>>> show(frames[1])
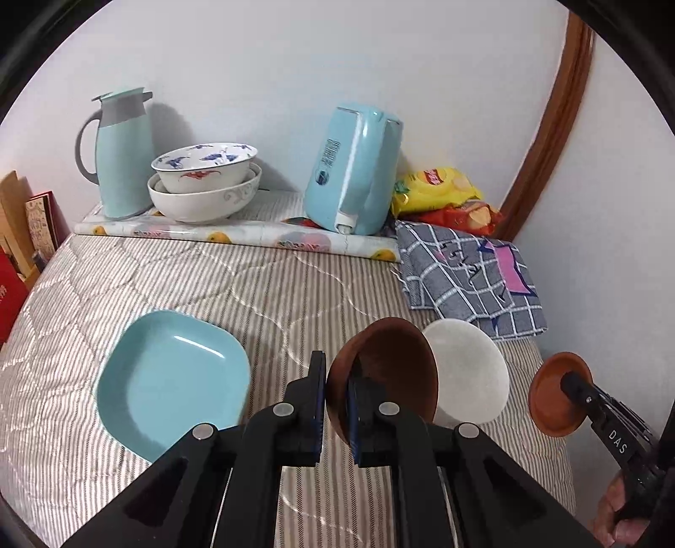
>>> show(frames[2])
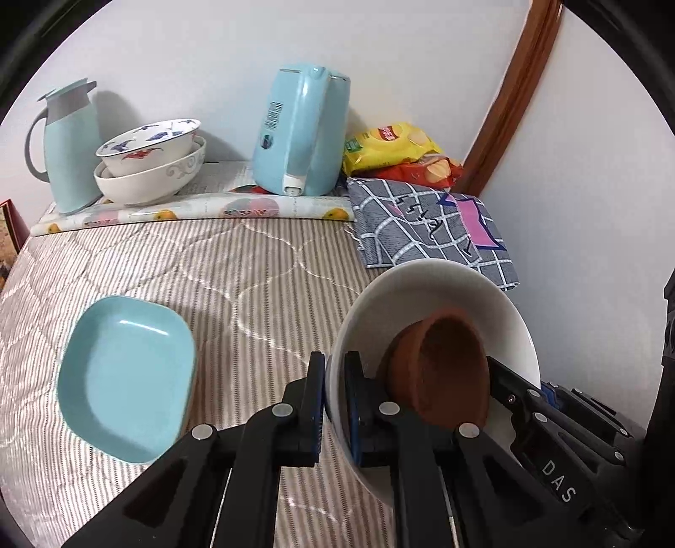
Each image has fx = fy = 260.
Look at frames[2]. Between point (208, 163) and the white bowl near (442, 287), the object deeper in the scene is point (208, 163).
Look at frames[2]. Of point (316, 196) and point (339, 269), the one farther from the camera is point (316, 196).
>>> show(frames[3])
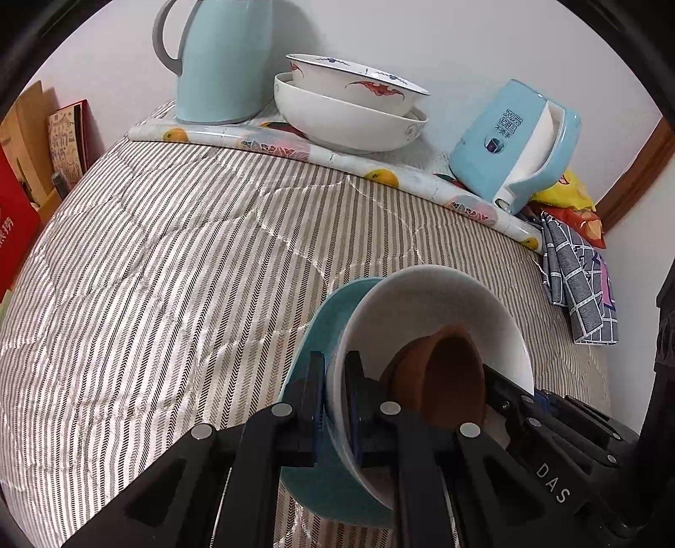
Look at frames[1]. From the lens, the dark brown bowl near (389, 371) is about 13.0 cm away.
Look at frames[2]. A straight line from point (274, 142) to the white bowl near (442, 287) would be 30.5 cm long.
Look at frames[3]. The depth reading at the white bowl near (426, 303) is 13.2 cm.
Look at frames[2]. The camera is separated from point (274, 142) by 30.8 cm.
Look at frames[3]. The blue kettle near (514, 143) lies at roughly 23.2 cm from the camera.
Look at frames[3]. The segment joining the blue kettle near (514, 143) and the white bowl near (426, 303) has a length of 29.0 cm.
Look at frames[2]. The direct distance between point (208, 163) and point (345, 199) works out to 28.3 cm.
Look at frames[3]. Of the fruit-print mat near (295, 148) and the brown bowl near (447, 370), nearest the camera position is the brown bowl.
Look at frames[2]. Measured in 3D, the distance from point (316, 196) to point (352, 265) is 13.3 cm.
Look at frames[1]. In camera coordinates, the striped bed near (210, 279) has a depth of 31.0 cm.
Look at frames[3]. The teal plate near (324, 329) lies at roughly 13.1 cm from the camera.
